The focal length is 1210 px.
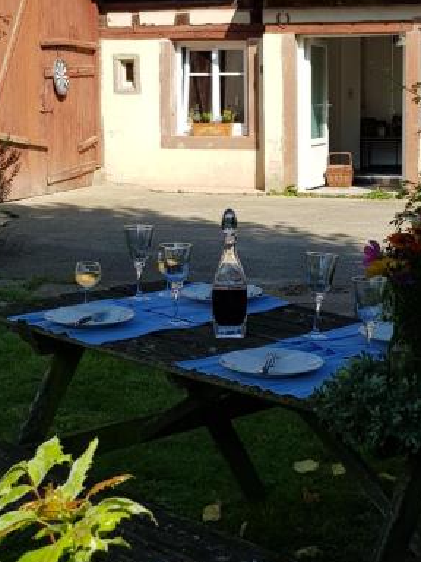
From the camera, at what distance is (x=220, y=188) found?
53.4 ft

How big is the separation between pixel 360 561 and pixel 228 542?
1070mm

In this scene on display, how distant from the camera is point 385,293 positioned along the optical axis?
2959 millimetres

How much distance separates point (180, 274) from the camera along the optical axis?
4135 mm

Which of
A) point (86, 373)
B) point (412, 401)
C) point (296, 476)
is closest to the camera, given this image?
point (412, 401)

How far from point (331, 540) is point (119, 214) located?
9584mm

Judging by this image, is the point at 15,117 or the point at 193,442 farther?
the point at 15,117

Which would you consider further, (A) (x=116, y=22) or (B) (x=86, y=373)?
(A) (x=116, y=22)

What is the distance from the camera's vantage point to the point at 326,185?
16988mm

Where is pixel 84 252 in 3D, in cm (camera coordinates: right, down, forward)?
(-107, -24, 1031)

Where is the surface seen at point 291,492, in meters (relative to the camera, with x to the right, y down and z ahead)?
(0.31, 0.80, 4.58)

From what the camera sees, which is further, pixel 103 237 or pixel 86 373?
pixel 103 237

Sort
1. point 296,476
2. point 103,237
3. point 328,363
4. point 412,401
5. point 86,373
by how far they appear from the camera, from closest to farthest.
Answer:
point 412,401 < point 328,363 < point 296,476 < point 86,373 < point 103,237

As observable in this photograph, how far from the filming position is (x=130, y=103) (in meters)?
16.4

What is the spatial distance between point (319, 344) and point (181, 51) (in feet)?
43.0

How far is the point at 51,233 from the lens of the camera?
11.6m

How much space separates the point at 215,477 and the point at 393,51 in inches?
629

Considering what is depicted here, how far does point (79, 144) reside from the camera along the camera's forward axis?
1592 centimetres

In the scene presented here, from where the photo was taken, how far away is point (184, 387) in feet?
13.5

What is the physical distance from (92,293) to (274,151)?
1144 centimetres

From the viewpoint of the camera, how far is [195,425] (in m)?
4.24

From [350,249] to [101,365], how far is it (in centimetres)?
448

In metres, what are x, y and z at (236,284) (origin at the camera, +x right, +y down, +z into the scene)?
(0.08, 0.01, 3.78)
